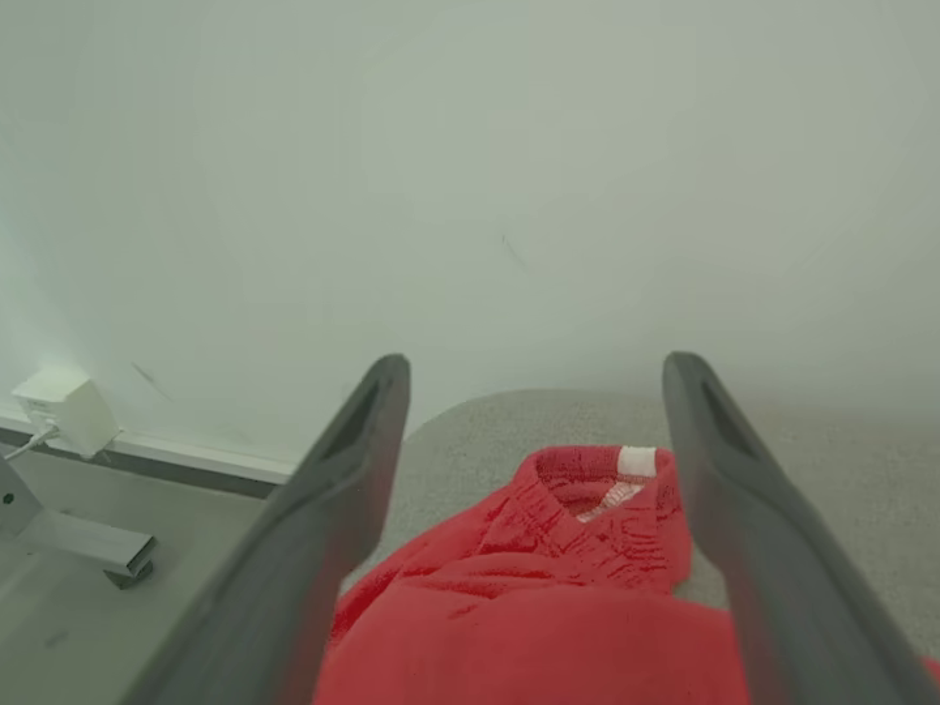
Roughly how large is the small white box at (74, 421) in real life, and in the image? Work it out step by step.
True size ≈ 11.1 cm
Endpoints: (41, 371), (95, 453)
Size in the image = sqrt((95 - 41)^2 + (453 - 371)^2) = 98 px
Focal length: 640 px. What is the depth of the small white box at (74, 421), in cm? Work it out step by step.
Depth = focal length * true size / size in the image = 640 * 11.1 / 98 = 72.5 cm
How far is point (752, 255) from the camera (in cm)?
41.2
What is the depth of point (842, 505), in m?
0.29
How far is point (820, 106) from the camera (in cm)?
35.8
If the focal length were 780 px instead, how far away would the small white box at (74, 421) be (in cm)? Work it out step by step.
Depth = focal length * true size / size in the image = 780 * 11.1 / 98 = 88.3 cm
